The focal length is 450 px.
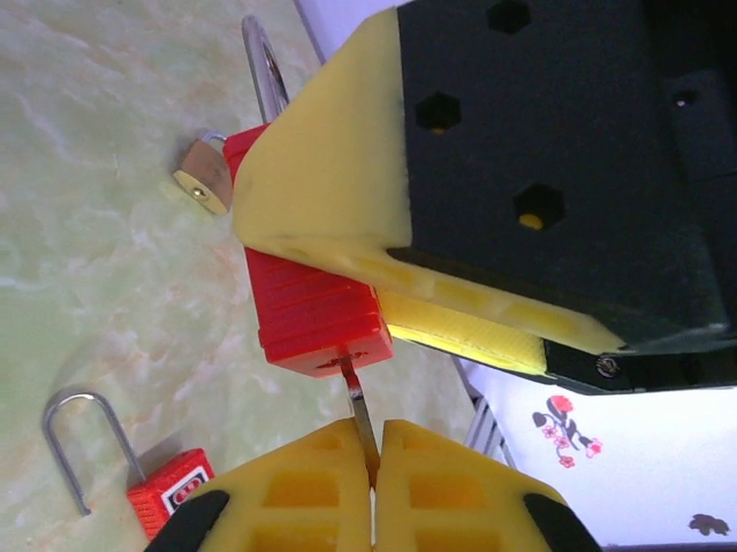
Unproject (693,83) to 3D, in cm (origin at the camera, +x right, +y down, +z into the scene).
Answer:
(4.5, -2.7, 6.2)

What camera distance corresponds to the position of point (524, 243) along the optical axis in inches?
2.04

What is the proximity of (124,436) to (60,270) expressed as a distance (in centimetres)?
9.6

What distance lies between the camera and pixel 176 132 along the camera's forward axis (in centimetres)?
34.8

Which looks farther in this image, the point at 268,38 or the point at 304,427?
the point at 268,38

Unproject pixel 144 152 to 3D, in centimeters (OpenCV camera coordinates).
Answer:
(-15.8, -8.7, 31.7)

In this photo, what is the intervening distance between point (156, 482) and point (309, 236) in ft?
0.736

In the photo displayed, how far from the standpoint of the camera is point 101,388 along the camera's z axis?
0.794ft

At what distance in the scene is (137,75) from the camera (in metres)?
0.335

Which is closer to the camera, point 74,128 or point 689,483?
point 74,128

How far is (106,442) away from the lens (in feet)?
0.771

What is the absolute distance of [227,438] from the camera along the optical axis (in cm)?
29.6

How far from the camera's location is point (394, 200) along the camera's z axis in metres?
0.055

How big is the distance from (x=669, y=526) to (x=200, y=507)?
77.1 centimetres

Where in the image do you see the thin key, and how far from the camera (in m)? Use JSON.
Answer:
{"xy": [362, 420], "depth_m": 0.080}

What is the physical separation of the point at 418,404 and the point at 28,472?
0.381 metres

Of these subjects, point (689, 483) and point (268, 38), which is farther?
point (689, 483)

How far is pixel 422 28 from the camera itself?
0.202ft
